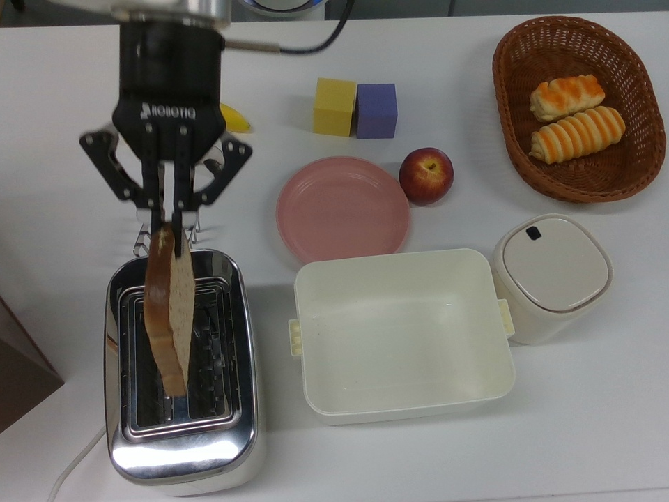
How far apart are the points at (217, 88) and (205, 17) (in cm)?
5.1
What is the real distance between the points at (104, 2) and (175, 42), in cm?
6.3
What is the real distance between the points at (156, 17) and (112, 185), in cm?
12.8
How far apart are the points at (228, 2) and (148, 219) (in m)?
0.174
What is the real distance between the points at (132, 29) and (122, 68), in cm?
2.9
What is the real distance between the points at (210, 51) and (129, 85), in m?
0.063
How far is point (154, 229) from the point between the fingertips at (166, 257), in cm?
2.8
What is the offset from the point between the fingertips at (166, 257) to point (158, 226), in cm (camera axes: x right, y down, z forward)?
-0.3, -2.5, -1.3
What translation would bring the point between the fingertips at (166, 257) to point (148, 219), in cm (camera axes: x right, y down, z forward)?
-1.1, -3.0, -1.3
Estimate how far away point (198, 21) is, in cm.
45.1
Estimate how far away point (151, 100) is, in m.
0.465
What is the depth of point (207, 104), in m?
0.473
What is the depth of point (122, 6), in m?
0.449
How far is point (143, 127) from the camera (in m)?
0.460
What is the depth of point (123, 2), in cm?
43.6
